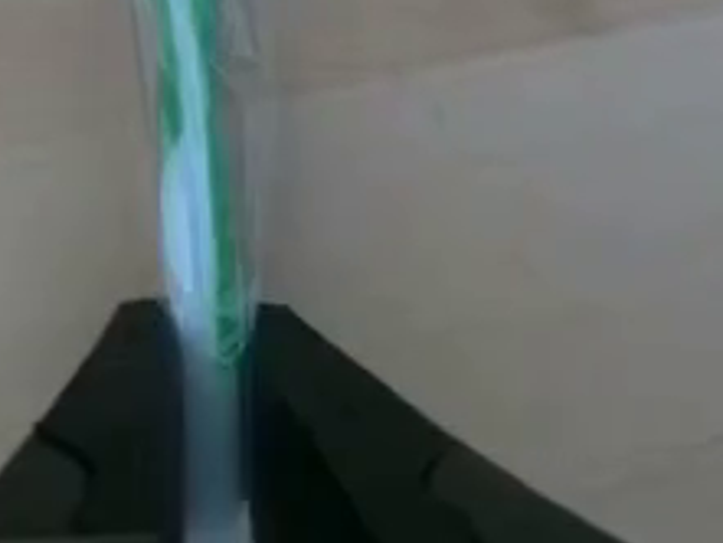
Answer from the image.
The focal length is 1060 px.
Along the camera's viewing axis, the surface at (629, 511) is 120 mm out.
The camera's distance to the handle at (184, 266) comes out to 104 mm.
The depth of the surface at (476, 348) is 117 mm.
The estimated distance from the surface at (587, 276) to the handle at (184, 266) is 42 mm.
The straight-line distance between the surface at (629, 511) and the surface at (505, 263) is 28 mm.
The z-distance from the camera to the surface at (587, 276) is 118 mm.
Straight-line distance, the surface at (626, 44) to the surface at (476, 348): 35 mm.
